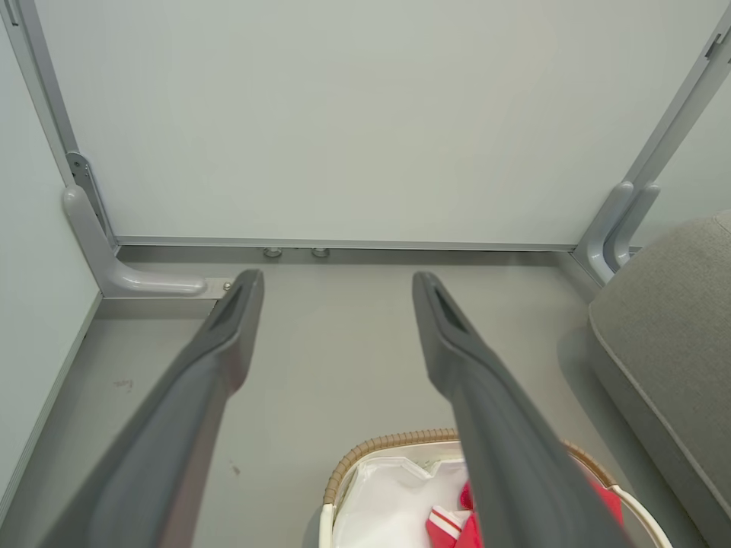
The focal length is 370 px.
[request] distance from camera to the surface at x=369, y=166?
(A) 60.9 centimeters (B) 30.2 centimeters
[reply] A
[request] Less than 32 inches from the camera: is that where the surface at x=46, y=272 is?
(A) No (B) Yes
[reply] B
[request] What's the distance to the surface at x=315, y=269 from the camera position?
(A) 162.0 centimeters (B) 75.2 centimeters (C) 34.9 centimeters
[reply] B
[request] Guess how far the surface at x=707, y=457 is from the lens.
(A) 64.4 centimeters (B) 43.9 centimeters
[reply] B
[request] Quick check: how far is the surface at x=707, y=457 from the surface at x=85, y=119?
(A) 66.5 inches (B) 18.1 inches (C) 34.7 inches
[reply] C
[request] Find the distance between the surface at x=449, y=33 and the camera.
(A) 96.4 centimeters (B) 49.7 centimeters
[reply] B
